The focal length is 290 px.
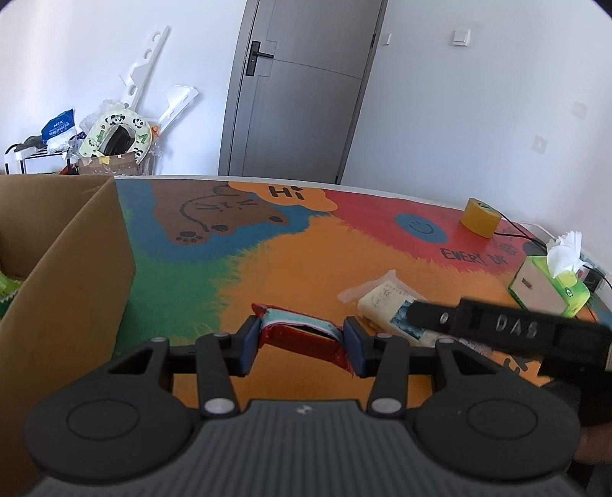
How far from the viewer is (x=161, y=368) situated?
7.4 centimetres

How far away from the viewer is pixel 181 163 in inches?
64.22

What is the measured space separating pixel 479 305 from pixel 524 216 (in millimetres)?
846

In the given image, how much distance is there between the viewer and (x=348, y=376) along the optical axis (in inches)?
7.22

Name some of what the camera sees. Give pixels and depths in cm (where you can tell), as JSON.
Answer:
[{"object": "green tissue box", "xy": [551, 291]}, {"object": "grey door", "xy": [298, 92], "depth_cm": 156.8}, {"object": "pale cracker packet", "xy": [383, 302], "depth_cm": 20.9}, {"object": "red snack packet", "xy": [302, 333], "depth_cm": 13.2}, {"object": "table mat", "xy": [291, 268], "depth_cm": 27.3}, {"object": "brown cardboard box", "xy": [77, 275], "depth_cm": 10.0}]

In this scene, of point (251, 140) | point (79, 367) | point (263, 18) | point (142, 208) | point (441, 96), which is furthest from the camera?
point (251, 140)

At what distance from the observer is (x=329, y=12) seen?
4.166 feet

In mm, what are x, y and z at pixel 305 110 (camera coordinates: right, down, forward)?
(15, -927, 1654)

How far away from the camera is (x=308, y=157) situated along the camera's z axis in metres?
1.864

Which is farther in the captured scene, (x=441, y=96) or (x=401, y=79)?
(x=401, y=79)

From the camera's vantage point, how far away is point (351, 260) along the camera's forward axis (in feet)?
0.999

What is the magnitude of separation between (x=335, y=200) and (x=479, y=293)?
252 millimetres

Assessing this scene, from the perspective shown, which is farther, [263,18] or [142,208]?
[263,18]

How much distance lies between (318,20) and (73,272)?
1880 millimetres

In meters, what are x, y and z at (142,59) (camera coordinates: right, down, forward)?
(-0.926, -1.128, 1.144)

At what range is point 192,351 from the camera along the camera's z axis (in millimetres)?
93

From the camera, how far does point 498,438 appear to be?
0.040m

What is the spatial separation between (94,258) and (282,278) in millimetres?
167
